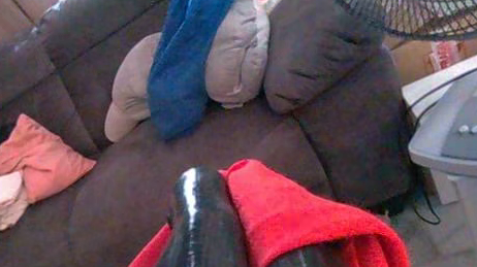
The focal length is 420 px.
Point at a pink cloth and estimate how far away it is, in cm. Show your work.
Location: (50, 163)
Endpoints: (25, 185), (59, 137)
Size in pixels = √((59 − 25)² + (185 − 137)²) = 59 px
Physical size ≈ 19.6 cm
Depth = focal length × physical size / size in pixels = 420 × 19.6 / 59 = 139.5 cm
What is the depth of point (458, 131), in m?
0.601
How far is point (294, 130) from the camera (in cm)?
86.0
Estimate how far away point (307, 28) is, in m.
0.796
